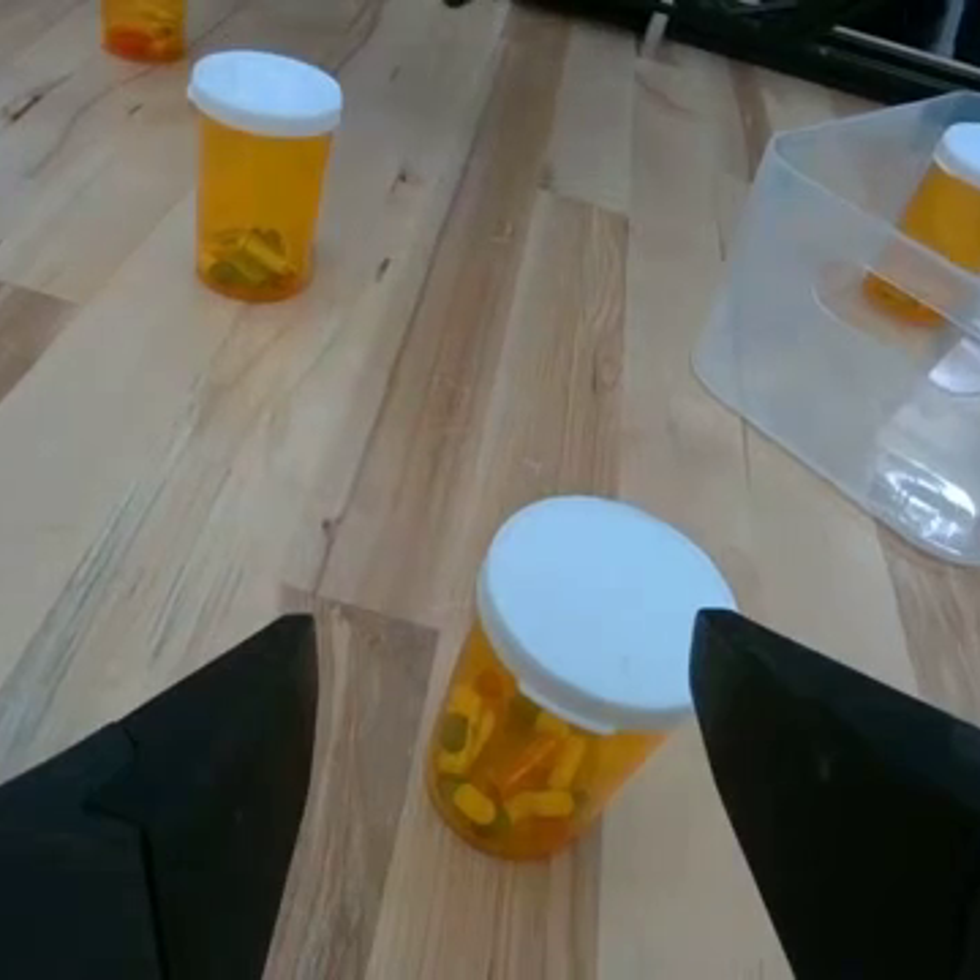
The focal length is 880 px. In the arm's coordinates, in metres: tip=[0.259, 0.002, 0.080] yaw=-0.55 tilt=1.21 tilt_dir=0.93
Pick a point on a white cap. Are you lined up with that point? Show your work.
White cap: pixel (600, 581)
Going straight down, the gripper lands at: (375, 950)
Error right in the image ≈ 0.024 m
Error up in the image ≈ 0.037 m
Image right, in the arm's axes = (cos(yaw), sin(yaw)) = (cos(-0.55), sin(-0.55)) = (0.853, -0.523)
Image up, in the arm's axes = (-sin(yaw), cos(yaw)) = (0.523, 0.853)
Move = error right · image right + error up · image up = 0.024 · (0.853, -0.523) + 0.037 · (0.523, 0.853) = (0.040, 0.019) m
Target = tip + move = (0.259, 0.002) + (0.040, 0.019) = (0.299, 0.021) m
Length of the move = √(0.040² + 0.019²) = 0.044 m
Lined up (within 0.02 m)? 0.044 ≥ 0.02, so no
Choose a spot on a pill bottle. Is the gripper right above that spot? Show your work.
Pill bottle: pixel (570, 698)
Going straight down, the gripper lands at: (375, 950)
Error right in the image ≈ 0.018 m
Error up in the image ≈ 0.016 m
Image right, in the arm's axes = (cos(yaw), sin(yaw)) = (cos(-0.55), sin(-0.55)) = (0.853, -0.523)
Image up, in the arm's axes = (-sin(yaw), cos(yaw)) = (0.523, 0.853)
Move = error right · image right + error up · image up = 0.018 · (0.853, -0.523) + 0.016 · (0.523, 0.853) = (0.024, 0.004) m
Target = tip + move = (0.259, 0.002) + (0.024, 0.004) = (0.283, 0.006) m
Length of the move = √(0.024² + 0.004²) = 0.024 m
Lined up (within 0.02 m)? 0.024 ≥ 0.02, so no
